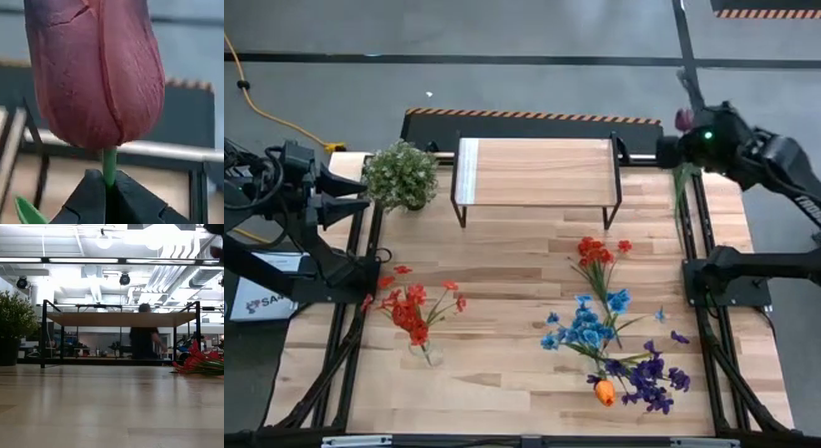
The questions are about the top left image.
Is pixel (182, 118) out past 30 centimeters from the camera?
yes
how far is pixel (81, 57) from the dark red tulip at (96, 56) in real life
0.4 centimeters
How far would I have to move to get from pixel (161, 17) to pixel (79, 18) in a straight line?
193.9 centimeters
Where along the depth axis is the dark red tulip at (96, 56), counting from the camera?
7.3 centimeters
